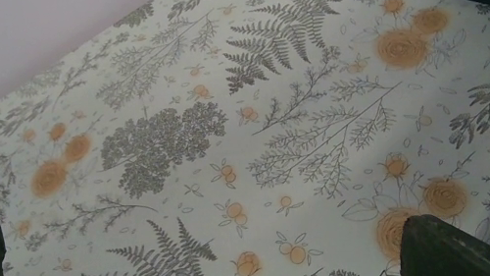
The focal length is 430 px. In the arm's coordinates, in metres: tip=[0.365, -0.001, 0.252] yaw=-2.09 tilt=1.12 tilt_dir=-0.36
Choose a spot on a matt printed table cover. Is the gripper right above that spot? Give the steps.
Matt printed table cover: at (313, 101)
Where the gripper would land: below the image
Gap right in the image ≈ 0.032 m
Gap up in the image ≈ 0.196 m
Image right, in the arm's axes = (cos(yaw), sin(yaw)) = (cos(-2.09), sin(-2.09)) = (-0.496, -0.868)
Image up, in the arm's axes = (-sin(yaw), cos(yaw)) = (0.868, -0.496)
Move = gap right × image right + gap up × image up = 0.032 × (-0.496, -0.868) + 0.196 × (0.868, -0.496) = (0.154, -0.125) m
Goal = tip + move = (0.365, -0.001) + (0.154, -0.125) = (0.519, -0.126) m
Length of the move = √(0.154² + (-0.125)²) = 0.198 m
Lined up (within 0.02 m)? 0.198 ≥ 0.02, so no
